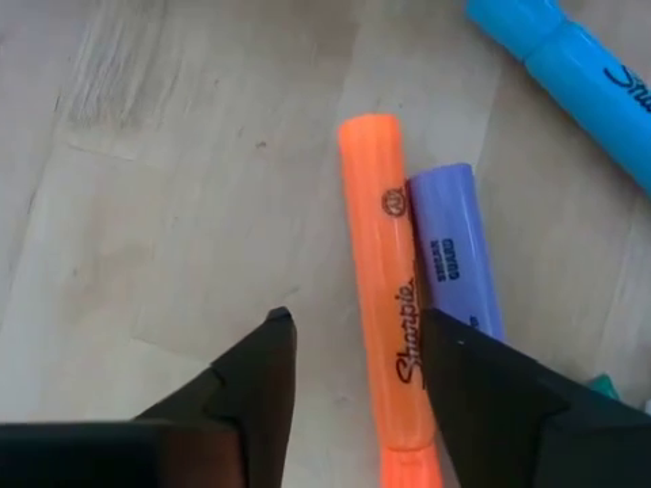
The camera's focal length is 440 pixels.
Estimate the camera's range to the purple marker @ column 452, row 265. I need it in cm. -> 11.6
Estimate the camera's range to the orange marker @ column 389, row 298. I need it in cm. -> 11.7
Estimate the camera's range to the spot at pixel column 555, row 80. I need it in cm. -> 12.2
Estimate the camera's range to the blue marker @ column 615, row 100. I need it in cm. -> 11.6
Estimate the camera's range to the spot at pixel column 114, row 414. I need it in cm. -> 13.8
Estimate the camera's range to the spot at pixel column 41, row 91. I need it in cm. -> 14.8
